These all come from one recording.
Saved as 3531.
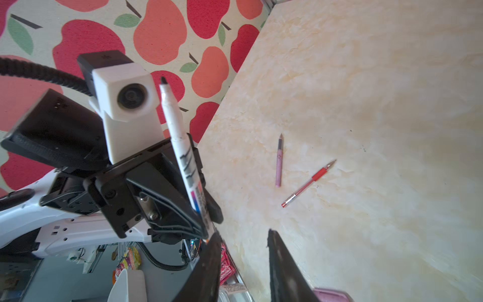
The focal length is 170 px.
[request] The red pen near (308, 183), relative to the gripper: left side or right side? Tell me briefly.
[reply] It's right for the red pen near (308, 183).
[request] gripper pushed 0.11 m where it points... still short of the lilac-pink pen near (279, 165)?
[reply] yes
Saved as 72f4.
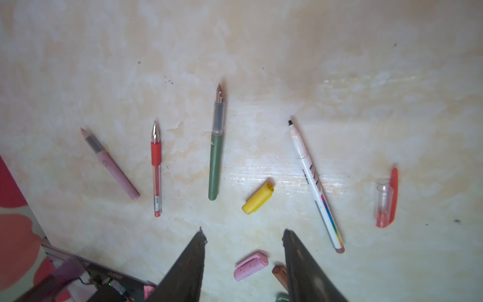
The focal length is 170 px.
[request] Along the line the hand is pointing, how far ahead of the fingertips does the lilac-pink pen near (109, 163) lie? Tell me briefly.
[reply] 0.148 m along the approach axis.
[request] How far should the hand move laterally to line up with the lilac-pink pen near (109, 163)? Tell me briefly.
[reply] Maybe 0.194 m to the left.
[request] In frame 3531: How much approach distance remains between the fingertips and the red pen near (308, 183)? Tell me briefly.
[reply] It's 0.206 m.
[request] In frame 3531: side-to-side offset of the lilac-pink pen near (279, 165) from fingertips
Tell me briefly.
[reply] 0.087 m to the right, roughly.
